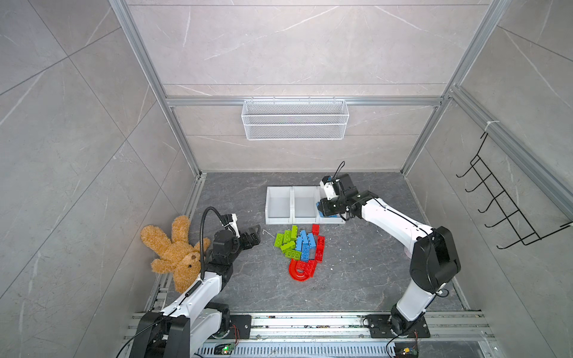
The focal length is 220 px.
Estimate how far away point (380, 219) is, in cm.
58.5
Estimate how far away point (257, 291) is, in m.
0.83
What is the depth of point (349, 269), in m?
0.89
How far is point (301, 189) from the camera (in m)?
1.06
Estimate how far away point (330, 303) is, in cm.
80.2
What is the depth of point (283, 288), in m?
0.84
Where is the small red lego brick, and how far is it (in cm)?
(315, 228), 98.3 cm
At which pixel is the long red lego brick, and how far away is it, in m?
(320, 243), 0.920 m
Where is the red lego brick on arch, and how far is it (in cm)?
(309, 267), 85.7 cm
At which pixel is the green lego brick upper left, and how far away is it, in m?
(279, 237), 0.970 m
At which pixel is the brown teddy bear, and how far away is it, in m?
(180, 259), 0.823 m
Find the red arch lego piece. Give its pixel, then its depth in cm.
(302, 277), 86.2 cm
